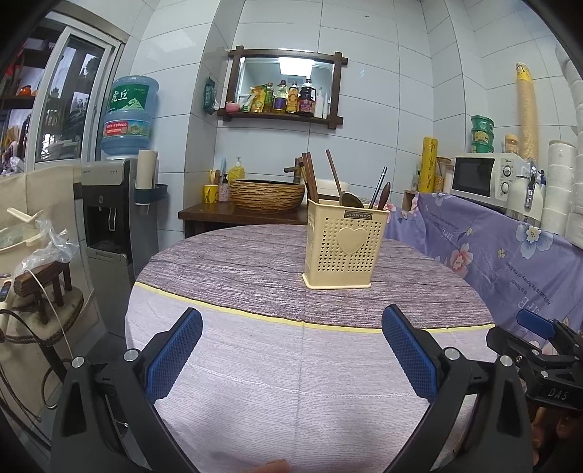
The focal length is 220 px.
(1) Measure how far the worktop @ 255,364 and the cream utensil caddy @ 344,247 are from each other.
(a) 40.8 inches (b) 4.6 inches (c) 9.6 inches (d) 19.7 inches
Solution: (c) 9.6 inches
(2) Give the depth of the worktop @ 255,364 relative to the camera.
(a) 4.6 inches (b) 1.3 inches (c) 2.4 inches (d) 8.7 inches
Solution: (d) 8.7 inches
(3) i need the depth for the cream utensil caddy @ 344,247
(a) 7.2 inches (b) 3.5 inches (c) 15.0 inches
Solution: (c) 15.0 inches
